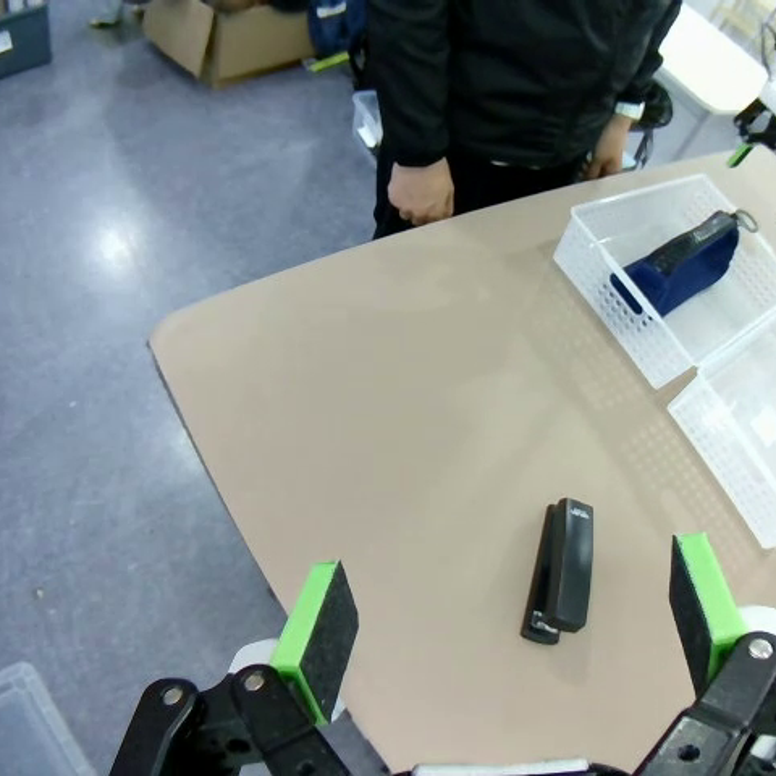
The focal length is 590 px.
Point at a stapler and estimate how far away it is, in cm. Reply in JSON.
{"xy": [563, 569], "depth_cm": 43.4}
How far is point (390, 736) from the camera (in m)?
0.383
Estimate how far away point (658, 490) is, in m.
0.554
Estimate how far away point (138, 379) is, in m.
1.326
